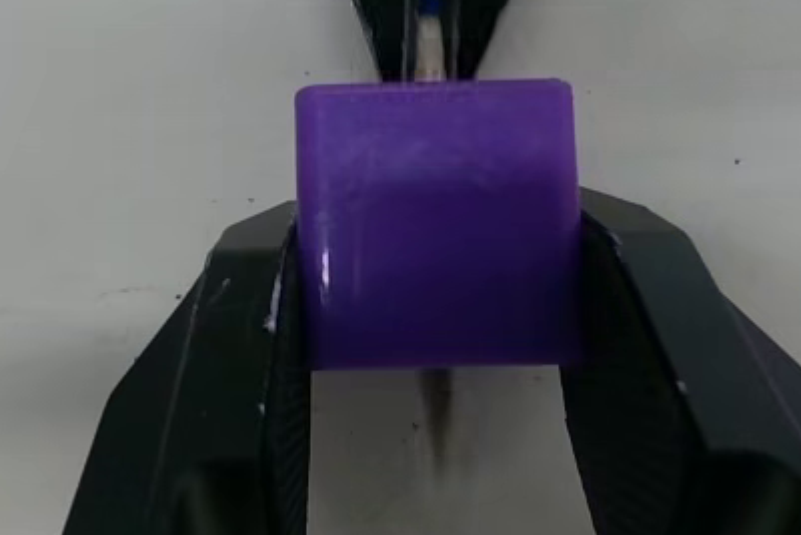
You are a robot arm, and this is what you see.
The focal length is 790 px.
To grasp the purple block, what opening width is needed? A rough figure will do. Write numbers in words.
three centimetres
